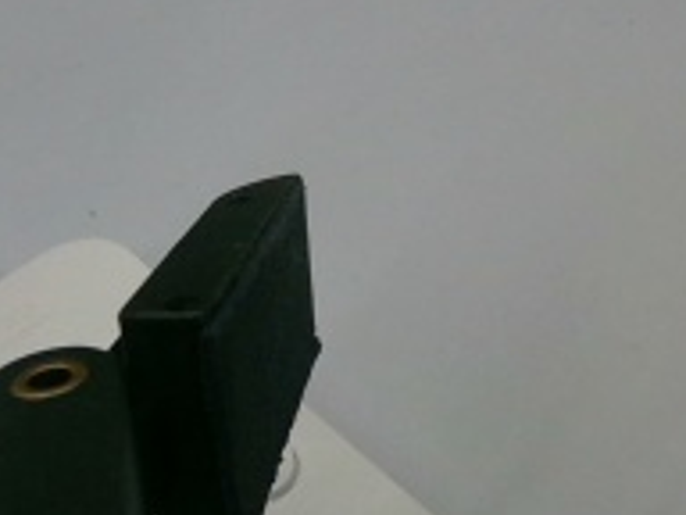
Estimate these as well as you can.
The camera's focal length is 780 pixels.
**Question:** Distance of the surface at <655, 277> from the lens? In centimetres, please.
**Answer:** Around 23.4 cm.

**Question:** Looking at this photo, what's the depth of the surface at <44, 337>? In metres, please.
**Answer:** Around 0.203 m.

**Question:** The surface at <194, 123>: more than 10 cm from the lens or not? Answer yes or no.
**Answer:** Yes.

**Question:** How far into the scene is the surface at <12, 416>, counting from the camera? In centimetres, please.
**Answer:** Around 7.4 cm.

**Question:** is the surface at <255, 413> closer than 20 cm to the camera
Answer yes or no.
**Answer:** Yes.

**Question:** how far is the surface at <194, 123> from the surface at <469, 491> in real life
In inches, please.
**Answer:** Around 6.7 in.

